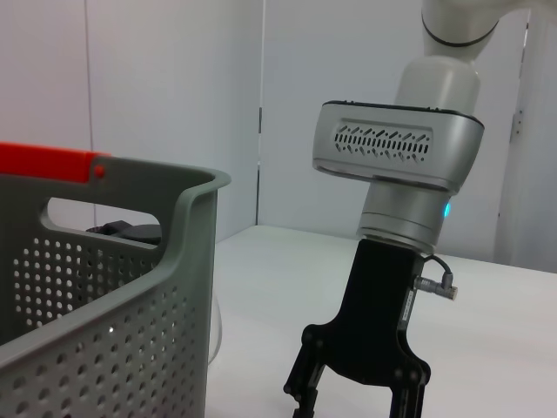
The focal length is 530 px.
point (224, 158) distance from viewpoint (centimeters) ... 81.3
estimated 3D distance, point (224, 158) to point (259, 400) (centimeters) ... 45.8
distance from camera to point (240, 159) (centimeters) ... 86.2
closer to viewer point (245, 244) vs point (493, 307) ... point (493, 307)
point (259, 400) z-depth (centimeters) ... 42.3
